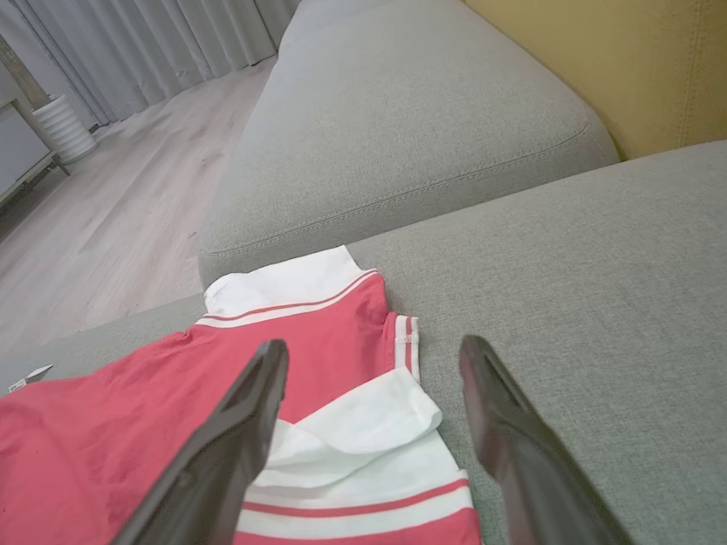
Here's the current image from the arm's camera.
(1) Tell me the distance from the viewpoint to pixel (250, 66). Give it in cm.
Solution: 337.8 cm
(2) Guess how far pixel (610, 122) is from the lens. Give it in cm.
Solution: 54.1 cm
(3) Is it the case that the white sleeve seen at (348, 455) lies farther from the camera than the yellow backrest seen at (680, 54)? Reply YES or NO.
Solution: NO
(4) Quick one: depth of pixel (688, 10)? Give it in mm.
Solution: 394 mm
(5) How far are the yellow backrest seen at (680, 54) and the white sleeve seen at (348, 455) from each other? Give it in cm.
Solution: 48.0 cm
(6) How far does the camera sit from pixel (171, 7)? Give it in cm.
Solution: 317.4 cm
